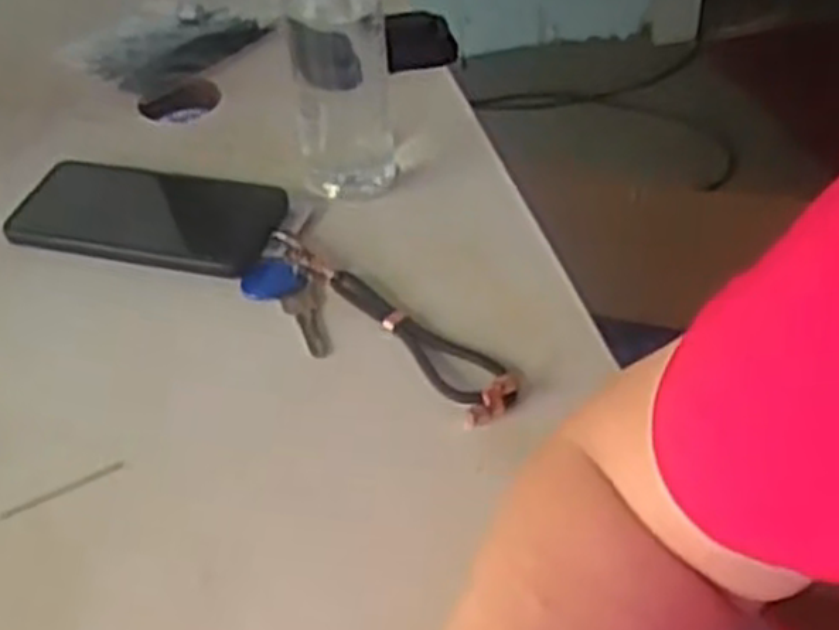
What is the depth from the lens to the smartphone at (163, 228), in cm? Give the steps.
Edge pixels: (19, 202), (272, 238)
Physical span parallel to the image plane: about 15.7 cm
Span in the image = sqrt((272 - 19)^2 + (238 - 202)^2) = 256 px
Focal length: about 1080 px
Depth = focal length * physical span / span in the image = 1080 * 15.7 / 256 = 66.2 cm
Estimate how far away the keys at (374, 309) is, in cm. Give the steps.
Edge pixels: (262, 256), (507, 412)
Physical span parallel to the image plane: about 15.7 cm
Span in the image = sqrt((507 - 262)^2 + (412 - 256)^2) = 290 px
Depth = focal length * physical span / span in the image = 1080 * 15.7 / 290 = 58.5 cm
